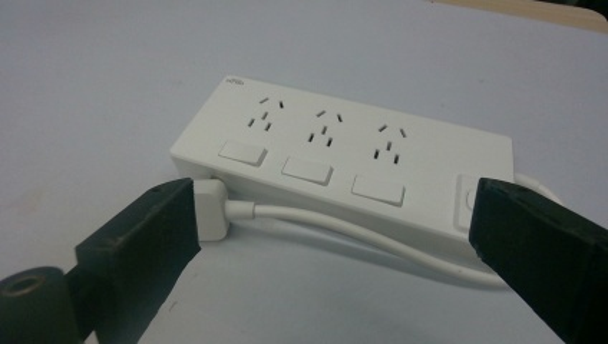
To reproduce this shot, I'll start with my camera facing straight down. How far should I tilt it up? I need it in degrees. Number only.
35
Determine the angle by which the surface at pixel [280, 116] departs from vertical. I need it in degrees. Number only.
89
